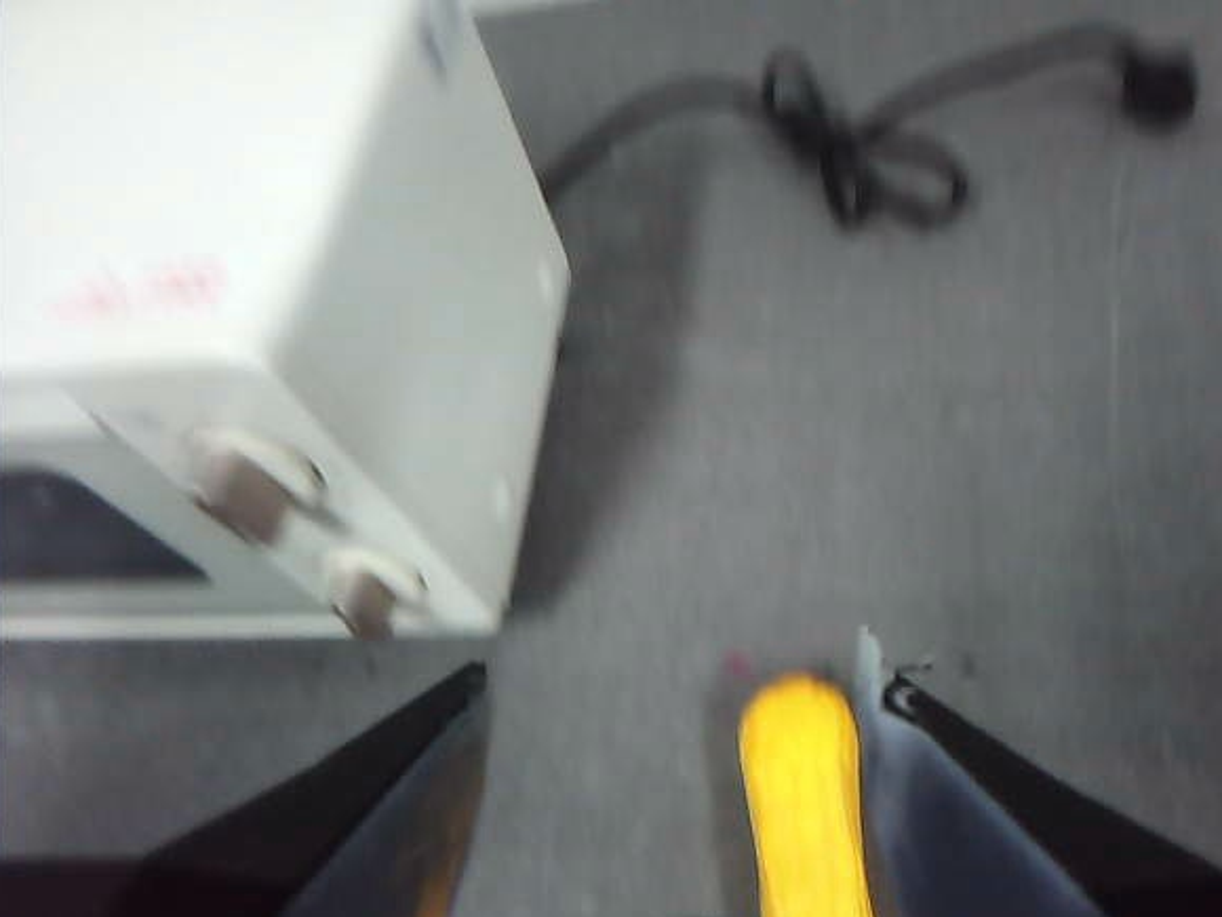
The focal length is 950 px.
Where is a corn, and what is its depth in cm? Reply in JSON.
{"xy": [810, 835], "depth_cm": 31.2}
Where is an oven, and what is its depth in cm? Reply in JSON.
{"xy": [222, 275], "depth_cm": 25.1}
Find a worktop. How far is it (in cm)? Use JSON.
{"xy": [1046, 485], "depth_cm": 40.5}
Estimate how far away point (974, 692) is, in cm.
36.6
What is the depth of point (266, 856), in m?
0.079
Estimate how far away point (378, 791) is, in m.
0.090
